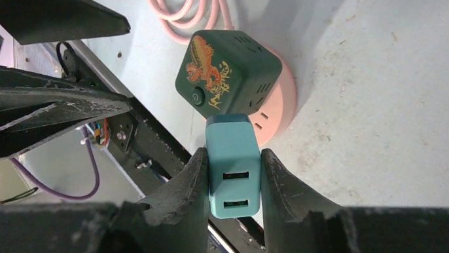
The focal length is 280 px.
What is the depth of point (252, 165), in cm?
13.2
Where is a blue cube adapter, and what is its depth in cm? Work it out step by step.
Position in the image: (232, 147)
Edge pixels: (231, 114), (237, 217)
Span in the image = √((237 - 231)² + (217 - 114)²) = 103 px
True span ≈ 5.5 cm
Distance = focal length × true span / span in the image = 280 × 5.5 / 103 = 15.0 cm
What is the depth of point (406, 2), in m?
0.198
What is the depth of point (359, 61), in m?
0.226
